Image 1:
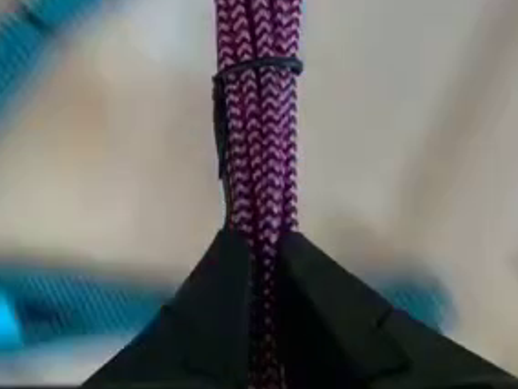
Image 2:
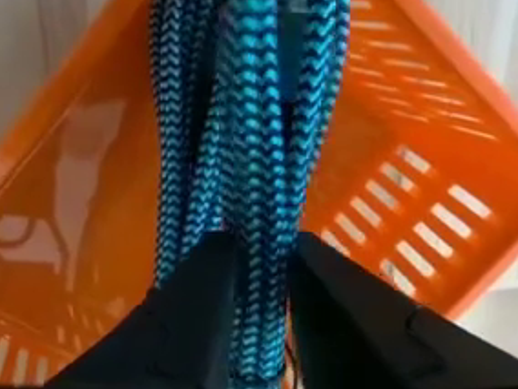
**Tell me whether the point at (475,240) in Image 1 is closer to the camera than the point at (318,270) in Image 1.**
nope

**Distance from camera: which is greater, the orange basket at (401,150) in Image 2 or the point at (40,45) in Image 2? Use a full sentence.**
The more distant is the orange basket at (401,150) in Image 2.

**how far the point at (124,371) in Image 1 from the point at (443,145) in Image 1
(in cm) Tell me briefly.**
13.5 cm or so.

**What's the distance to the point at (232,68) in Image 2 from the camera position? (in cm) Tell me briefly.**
It's 9.3 cm away.

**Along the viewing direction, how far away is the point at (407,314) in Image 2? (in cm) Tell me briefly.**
It's roughly 7.7 cm from the lens.

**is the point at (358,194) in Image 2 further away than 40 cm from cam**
nope

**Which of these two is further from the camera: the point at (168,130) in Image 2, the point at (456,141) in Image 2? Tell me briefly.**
Probably the point at (456,141) in Image 2.

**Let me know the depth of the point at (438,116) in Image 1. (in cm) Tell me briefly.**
Maybe 17.2 cm.

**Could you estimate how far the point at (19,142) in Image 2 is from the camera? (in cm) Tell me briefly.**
Estimated at 10.4 cm.

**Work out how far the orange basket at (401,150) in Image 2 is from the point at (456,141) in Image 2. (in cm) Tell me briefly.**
Roughly 2.3 cm.

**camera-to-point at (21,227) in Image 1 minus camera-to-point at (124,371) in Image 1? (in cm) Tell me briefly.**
The point at (21,227) in Image 1 is 11.3 cm farther back.

